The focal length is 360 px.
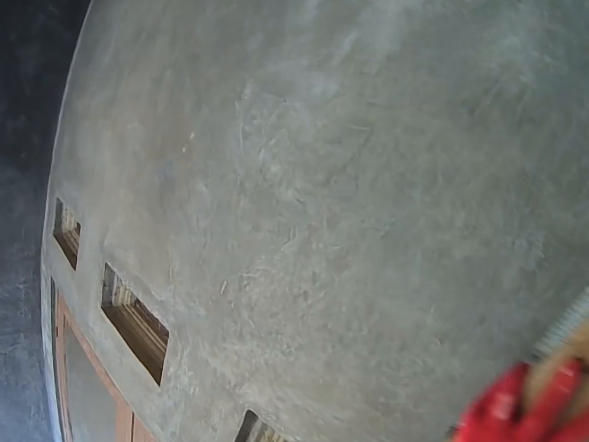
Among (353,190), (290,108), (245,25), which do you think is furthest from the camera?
(245,25)

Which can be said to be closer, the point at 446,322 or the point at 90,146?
the point at 446,322

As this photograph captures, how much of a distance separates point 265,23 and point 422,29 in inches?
8.89

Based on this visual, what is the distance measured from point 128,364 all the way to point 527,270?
0.738 meters

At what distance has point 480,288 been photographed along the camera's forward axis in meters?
0.278

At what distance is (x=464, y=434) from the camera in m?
0.225

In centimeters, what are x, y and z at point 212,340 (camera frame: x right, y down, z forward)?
(-11.7, 17.0, 49.3)

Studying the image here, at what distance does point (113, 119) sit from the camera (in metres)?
0.731

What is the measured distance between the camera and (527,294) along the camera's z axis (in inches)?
9.87

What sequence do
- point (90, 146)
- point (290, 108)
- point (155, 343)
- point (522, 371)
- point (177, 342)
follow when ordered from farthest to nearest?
1. point (90, 146)
2. point (155, 343)
3. point (177, 342)
4. point (290, 108)
5. point (522, 371)

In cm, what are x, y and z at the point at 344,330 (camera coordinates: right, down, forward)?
(5.3, 11.3, 36.3)

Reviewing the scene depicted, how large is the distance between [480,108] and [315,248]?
22.3 cm

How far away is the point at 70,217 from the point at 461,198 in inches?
47.57

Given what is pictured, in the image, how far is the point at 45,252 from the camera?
1.131 meters

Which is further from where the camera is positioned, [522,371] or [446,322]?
[446,322]

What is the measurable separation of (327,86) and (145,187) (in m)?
0.397

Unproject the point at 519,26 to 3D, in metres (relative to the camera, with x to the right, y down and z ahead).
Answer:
(0.208, -0.185, 0.253)

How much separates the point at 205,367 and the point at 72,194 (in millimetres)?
729

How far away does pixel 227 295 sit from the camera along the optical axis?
1.555 feet

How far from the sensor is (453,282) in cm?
29.6

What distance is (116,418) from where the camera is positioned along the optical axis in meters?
0.813

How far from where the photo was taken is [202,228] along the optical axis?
0.513m

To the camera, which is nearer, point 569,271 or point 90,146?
point 569,271
